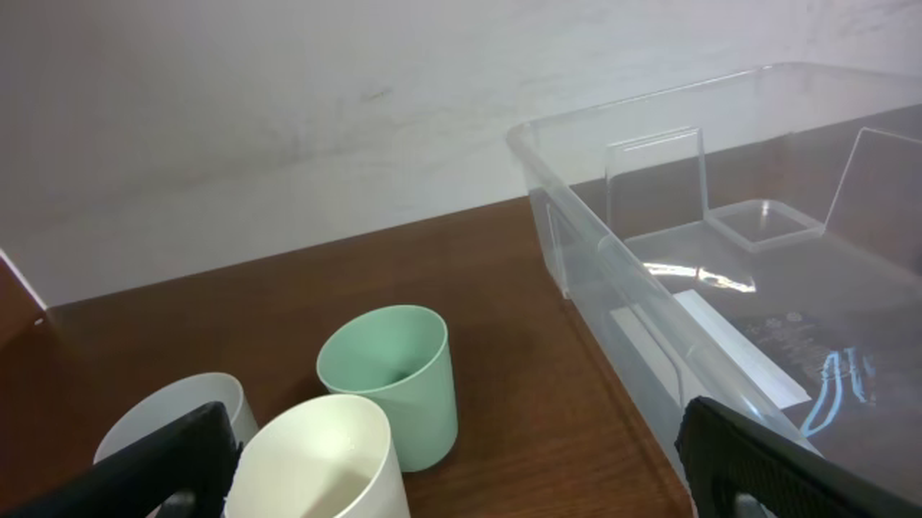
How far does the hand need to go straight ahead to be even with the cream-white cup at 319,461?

Close to 10.8 cm.

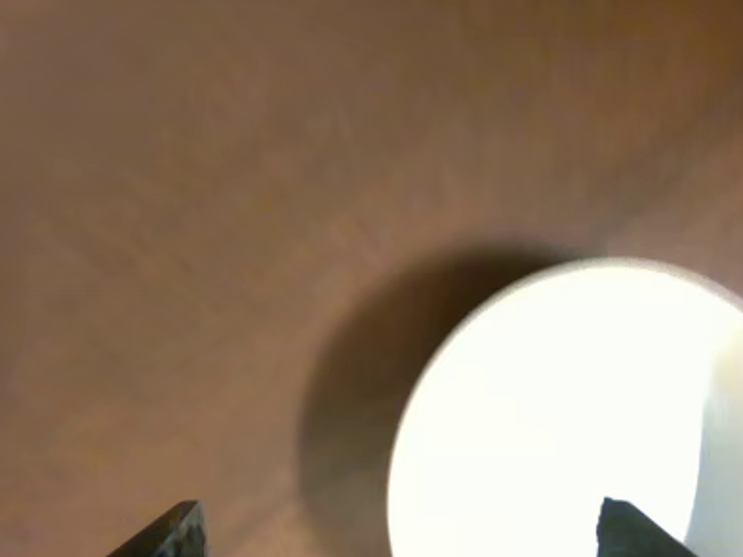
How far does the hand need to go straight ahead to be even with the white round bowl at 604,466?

Close to 18.1 cm.

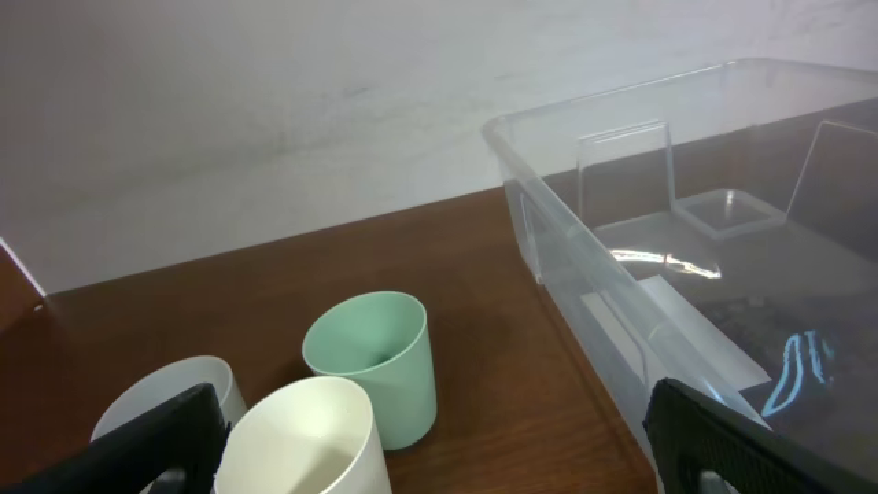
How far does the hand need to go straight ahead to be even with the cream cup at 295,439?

Close to 10.6 cm.

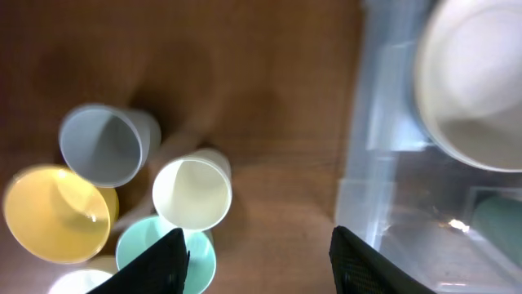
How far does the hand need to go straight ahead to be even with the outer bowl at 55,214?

Close to 20.0 cm.

